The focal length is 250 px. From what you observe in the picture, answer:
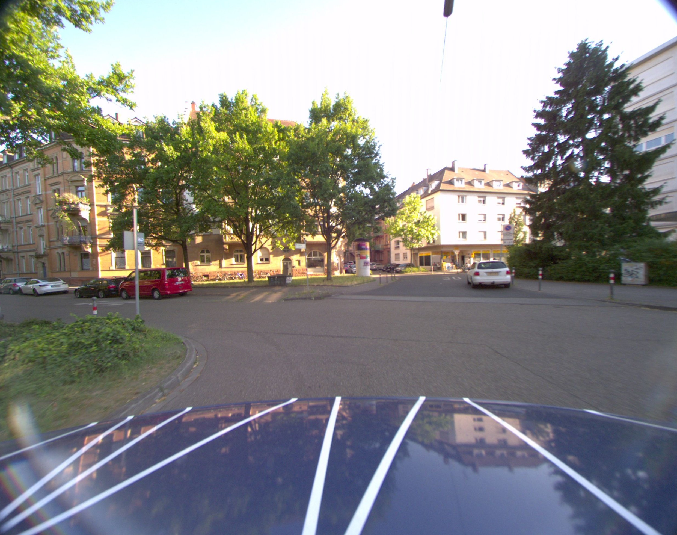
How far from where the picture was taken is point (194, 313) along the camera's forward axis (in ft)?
31.1

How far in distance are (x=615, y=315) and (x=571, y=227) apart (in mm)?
9961

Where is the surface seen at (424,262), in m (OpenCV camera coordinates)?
(14.60, -0.77, 42.44)

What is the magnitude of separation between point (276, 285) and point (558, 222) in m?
20.1

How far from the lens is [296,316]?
8.52 m

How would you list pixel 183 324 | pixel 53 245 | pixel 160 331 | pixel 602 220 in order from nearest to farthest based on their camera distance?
pixel 160 331 → pixel 183 324 → pixel 602 220 → pixel 53 245

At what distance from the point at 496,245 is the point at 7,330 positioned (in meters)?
48.3

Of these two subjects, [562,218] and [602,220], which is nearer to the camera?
[602,220]

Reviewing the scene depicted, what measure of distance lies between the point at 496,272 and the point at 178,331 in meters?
13.3

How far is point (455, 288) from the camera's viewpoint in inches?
520

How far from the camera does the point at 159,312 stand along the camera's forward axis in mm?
10770

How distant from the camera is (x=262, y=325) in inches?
292

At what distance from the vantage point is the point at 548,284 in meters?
13.3

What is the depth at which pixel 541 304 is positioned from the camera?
8757 mm

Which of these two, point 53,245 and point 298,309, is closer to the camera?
point 298,309

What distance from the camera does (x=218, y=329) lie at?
23.4 feet

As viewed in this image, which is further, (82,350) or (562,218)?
(562,218)

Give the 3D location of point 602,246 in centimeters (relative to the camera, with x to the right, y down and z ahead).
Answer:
(1417, -113, 1340)

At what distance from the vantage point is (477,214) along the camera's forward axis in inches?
1543

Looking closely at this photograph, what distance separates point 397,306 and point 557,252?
1234 centimetres

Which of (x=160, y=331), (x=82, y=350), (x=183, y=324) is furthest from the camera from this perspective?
(x=183, y=324)

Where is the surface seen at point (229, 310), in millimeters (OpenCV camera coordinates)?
(-4583, 1818, 10342)

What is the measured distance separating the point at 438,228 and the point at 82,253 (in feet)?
150
